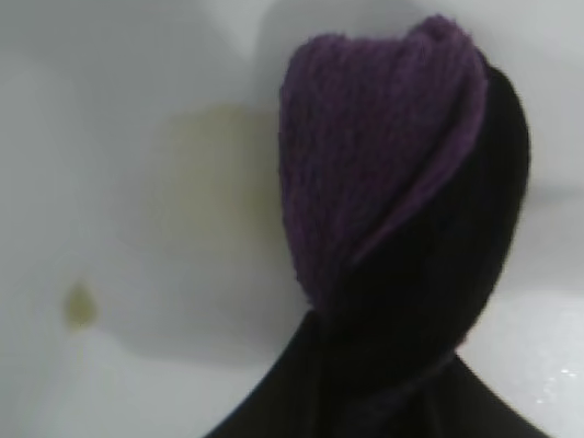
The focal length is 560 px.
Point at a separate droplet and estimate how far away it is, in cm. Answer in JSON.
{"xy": [80, 303], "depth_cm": 14.0}
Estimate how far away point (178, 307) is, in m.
0.139
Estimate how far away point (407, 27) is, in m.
0.122
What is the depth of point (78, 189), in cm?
13.3
